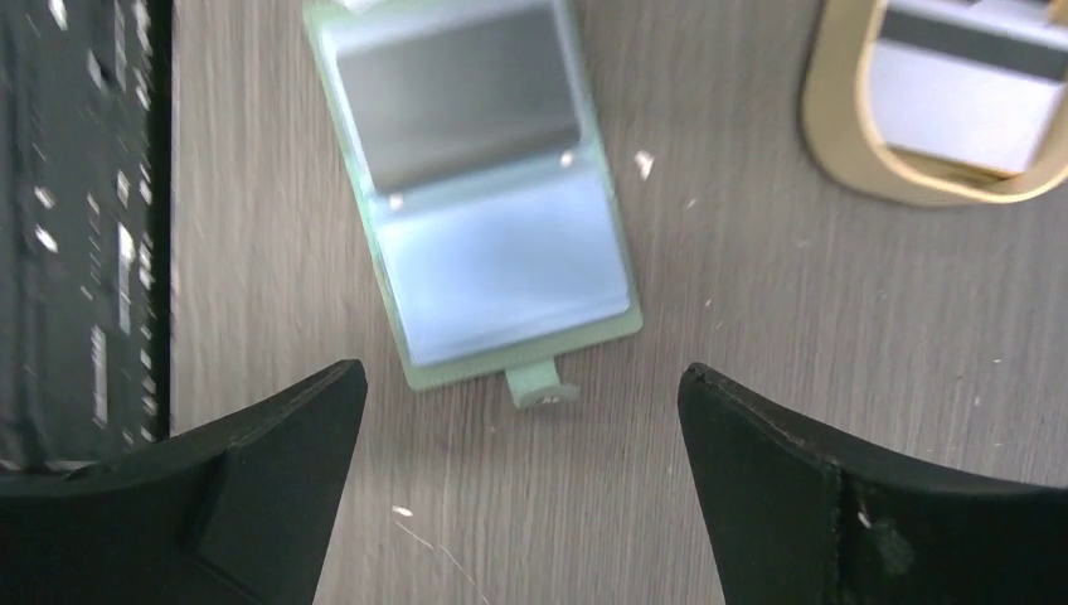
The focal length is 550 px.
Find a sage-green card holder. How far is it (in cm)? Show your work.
Position in the image: (454, 74)
Edge pixels: (363, 220), (606, 163)
Size in the image = √((606 - 363)² + (220 - 163)²) = 250 px
Real size ≈ 10.3 cm
Depth = focal length × real size / size in the image = 550 × 10.3 / 250 = 22.7 cm
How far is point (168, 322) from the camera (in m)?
0.221
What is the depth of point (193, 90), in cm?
21.1
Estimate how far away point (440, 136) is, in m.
0.222
